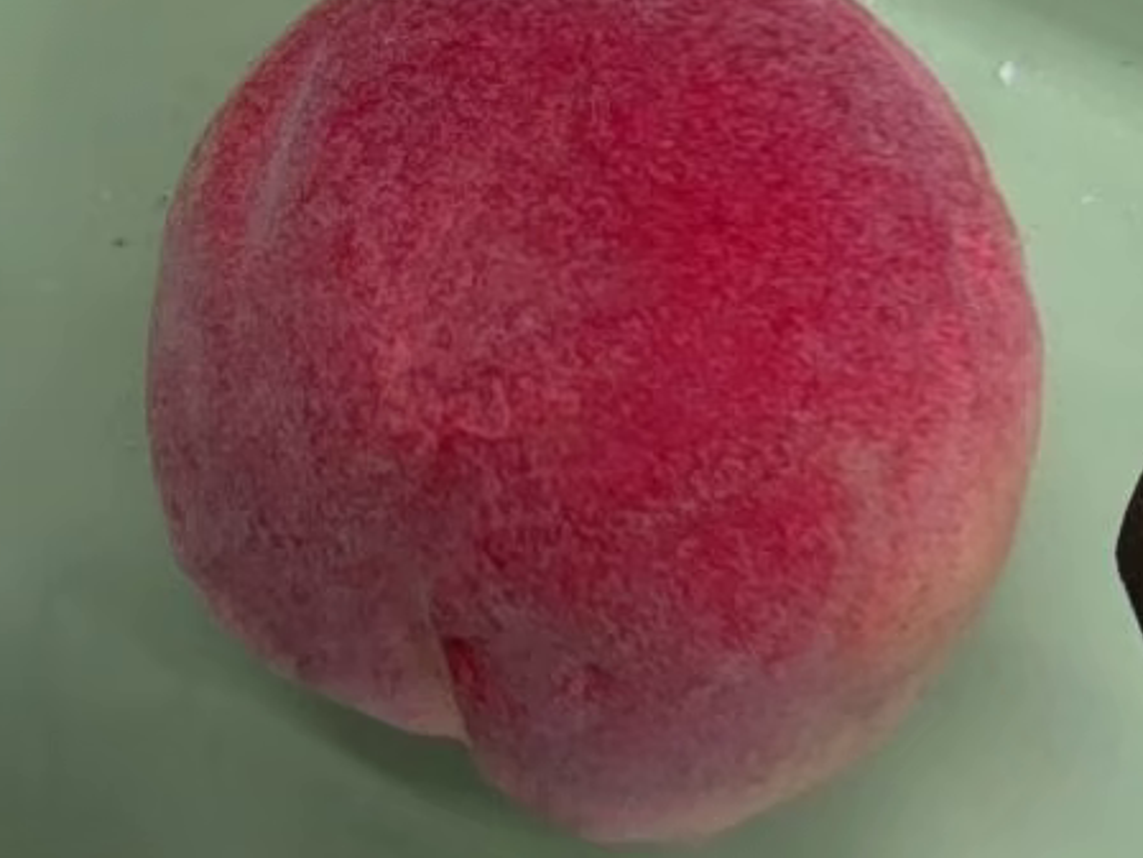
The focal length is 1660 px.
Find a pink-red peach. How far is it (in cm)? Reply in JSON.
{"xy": [593, 351], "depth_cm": 10.7}
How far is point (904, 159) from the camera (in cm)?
11.5
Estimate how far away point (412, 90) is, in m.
0.113
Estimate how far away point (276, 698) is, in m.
0.174
